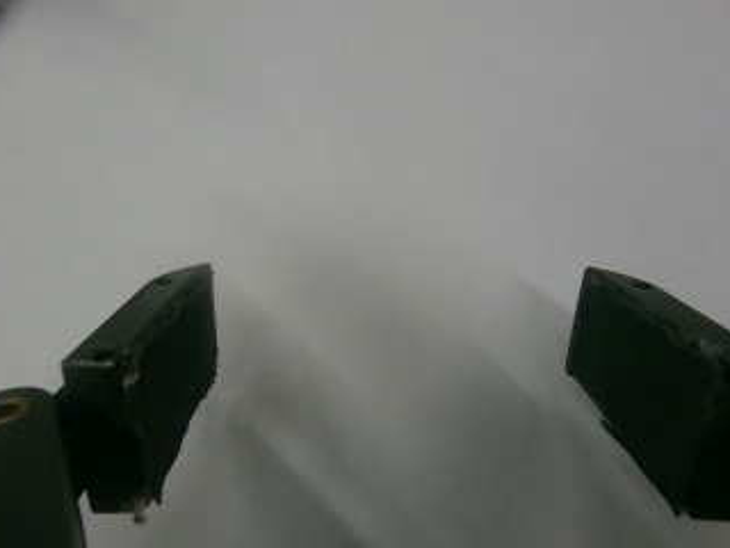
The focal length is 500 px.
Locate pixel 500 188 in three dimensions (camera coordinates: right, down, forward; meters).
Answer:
(0.044, -0.028, 0.163)

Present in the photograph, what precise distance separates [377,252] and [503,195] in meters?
0.05

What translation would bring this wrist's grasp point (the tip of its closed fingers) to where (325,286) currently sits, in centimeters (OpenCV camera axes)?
(-1.5, -0.3, 2.5)

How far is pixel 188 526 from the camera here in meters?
0.10

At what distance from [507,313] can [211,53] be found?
15.0cm

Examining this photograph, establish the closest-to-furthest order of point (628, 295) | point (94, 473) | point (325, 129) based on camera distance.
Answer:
point (94, 473) → point (628, 295) → point (325, 129)

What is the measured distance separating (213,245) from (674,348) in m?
0.11

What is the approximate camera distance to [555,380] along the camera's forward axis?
0.13 metres

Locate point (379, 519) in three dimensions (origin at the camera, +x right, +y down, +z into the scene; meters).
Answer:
(0.003, 0.053, 0.107)

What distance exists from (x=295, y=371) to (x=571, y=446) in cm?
6.8

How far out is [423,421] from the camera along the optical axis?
0.12 metres

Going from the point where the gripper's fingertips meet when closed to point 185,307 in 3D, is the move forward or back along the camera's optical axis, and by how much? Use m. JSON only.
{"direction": "back", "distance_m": 0.033}

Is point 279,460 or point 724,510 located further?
point 279,460

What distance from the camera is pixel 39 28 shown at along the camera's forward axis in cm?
19.3

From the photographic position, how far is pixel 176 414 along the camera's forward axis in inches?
2.97

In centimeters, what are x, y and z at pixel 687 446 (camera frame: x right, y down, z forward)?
(4.7, 2.5, 7.4)

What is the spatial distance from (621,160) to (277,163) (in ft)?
0.39

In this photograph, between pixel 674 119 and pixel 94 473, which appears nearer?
pixel 94 473

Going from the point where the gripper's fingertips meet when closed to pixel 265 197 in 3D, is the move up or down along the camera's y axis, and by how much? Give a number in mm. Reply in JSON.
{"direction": "up", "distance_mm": 30}

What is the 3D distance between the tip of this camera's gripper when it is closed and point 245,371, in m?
0.04

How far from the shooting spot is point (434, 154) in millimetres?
169

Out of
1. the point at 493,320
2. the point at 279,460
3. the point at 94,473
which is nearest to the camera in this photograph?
the point at 94,473

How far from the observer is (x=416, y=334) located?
0.13 meters

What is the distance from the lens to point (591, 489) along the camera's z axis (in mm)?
114

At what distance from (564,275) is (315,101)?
105mm

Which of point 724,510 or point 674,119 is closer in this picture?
point 724,510

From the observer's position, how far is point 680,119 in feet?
0.61
